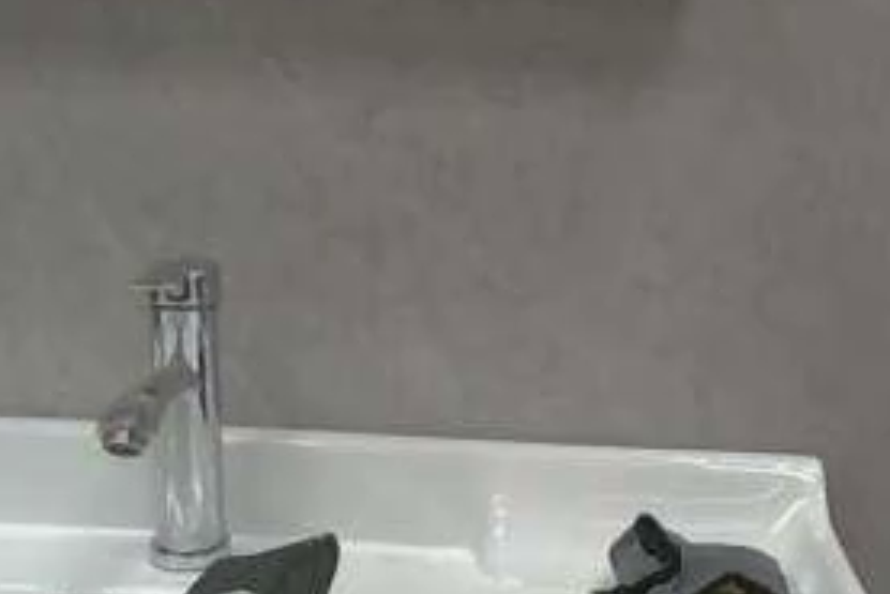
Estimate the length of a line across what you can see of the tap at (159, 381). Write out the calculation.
Physical span ≈ 19.0 cm
Opposite edges: (156, 268), (164, 567)
Apparent span = √((164 - 156)² + (567 - 268)²) = 299 px
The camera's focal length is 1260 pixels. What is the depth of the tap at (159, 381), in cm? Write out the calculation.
Depth = focal length × physical span / apparent span = 1260 × 19.0 / 299 = 80.1 cm
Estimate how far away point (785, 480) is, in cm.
82.3
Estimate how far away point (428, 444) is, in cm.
84.0
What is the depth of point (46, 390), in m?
0.855
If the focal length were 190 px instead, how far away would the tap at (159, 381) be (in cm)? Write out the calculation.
Depth = focal length × physical span / apparent span = 190 × 19.0 / 299 = 12.1 cm
